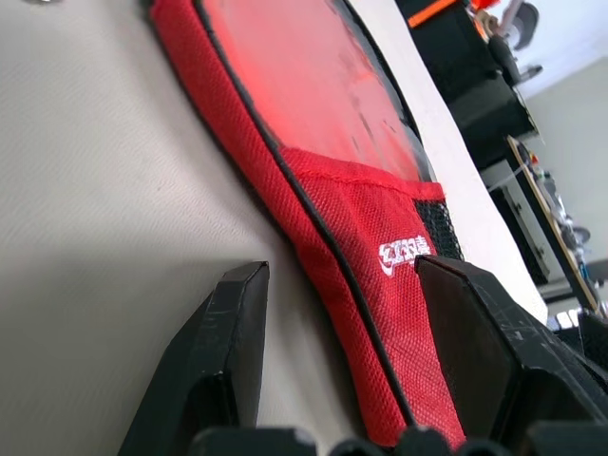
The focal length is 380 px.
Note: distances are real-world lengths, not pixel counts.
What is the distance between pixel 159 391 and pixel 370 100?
0.607ft

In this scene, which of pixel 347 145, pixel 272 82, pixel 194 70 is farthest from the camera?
pixel 347 145

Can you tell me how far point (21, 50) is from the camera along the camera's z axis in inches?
3.10

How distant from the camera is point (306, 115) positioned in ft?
0.462

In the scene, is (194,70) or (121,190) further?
(194,70)

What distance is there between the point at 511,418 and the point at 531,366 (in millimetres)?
12

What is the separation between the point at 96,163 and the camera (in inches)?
3.23

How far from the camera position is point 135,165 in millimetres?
89

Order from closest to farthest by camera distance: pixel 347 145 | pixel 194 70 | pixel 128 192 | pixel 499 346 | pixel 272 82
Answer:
pixel 499 346, pixel 128 192, pixel 194 70, pixel 272 82, pixel 347 145

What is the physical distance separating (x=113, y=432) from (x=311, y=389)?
0.171 feet

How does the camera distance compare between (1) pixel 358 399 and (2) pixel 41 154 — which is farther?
(1) pixel 358 399

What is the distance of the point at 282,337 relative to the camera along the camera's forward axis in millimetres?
102

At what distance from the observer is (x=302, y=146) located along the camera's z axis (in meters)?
0.126

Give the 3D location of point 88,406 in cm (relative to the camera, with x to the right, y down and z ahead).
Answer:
(-3.7, 2.9, 6.4)

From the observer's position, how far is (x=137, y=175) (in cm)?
8.9

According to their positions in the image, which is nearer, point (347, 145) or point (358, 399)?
point (358, 399)

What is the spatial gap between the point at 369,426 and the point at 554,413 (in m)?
0.056

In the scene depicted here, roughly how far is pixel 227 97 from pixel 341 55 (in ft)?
0.398

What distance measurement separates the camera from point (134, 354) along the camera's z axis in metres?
0.071

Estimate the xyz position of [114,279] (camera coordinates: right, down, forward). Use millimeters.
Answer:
(-38, 9, 75)

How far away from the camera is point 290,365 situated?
0.100 metres

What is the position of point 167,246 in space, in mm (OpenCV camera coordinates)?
(-32, 3, 87)

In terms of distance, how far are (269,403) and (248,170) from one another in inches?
2.45
